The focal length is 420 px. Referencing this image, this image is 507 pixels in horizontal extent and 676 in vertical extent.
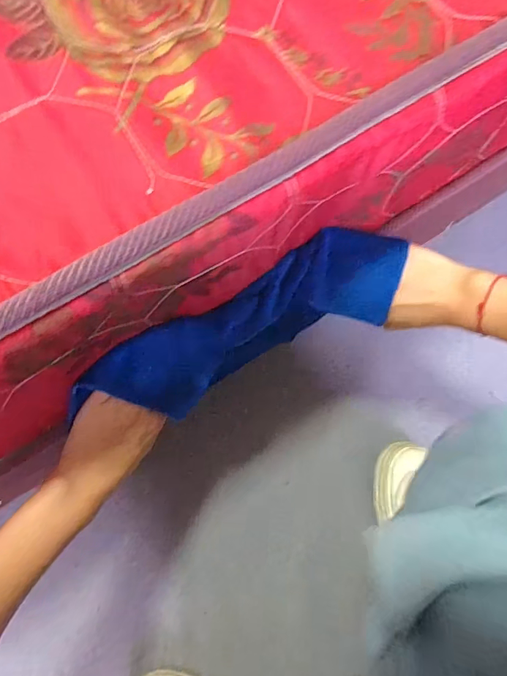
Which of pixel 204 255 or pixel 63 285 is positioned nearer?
pixel 63 285

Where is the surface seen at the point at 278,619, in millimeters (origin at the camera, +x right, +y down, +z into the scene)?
(32, 372, 568)

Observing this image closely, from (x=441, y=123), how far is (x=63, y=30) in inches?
11.18

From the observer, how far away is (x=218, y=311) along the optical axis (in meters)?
0.397

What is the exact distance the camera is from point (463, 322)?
0.394 metres

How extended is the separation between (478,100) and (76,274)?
32.1 cm

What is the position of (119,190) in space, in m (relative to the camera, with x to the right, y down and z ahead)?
(-0.088, -0.097, 0.271)

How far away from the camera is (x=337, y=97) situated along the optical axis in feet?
0.969

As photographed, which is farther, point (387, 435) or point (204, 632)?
point (387, 435)

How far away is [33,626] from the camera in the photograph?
0.561 m

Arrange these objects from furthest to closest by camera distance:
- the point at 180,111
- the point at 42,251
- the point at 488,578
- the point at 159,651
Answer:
the point at 159,651 > the point at 180,111 > the point at 42,251 > the point at 488,578

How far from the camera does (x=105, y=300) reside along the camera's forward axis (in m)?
0.257

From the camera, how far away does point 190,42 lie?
0.985 ft

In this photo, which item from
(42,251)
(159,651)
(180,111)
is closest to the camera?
(42,251)

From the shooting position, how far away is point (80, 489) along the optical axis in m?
0.367

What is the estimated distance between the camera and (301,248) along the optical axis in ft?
1.334

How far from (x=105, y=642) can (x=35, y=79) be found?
0.641 m

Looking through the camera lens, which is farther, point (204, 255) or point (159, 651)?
point (159, 651)

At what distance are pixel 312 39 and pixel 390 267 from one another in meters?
0.198

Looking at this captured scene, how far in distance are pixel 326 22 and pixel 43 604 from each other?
73.2cm

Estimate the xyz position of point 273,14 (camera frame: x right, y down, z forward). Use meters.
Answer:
(0.014, -0.244, 0.314)

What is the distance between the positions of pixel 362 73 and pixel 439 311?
8.51 inches

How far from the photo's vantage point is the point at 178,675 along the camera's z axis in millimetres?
523
